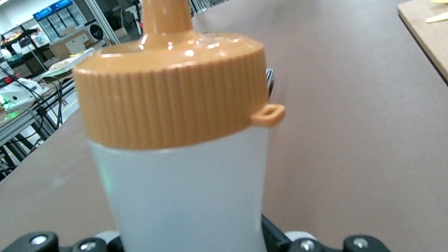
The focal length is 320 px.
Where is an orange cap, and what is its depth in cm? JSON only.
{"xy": [176, 88], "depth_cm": 7.3}
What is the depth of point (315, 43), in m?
0.660
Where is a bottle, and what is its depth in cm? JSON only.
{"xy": [179, 117], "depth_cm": 7.5}
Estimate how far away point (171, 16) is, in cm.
8.6
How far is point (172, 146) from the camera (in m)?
0.076
